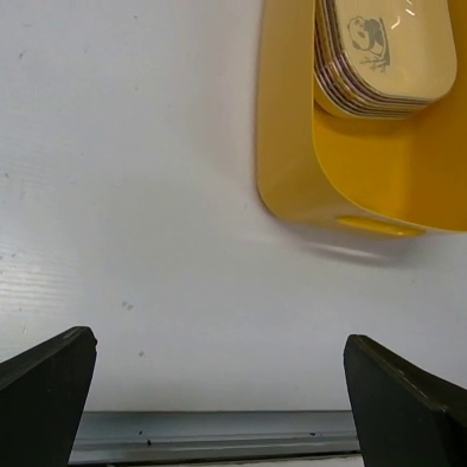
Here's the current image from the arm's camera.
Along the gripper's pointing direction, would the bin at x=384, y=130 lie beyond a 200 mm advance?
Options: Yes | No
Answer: Yes
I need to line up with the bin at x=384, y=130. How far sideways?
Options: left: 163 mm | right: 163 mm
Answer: right: 163 mm
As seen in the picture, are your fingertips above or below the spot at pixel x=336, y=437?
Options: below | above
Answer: above
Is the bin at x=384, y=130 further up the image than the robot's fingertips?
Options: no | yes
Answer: yes
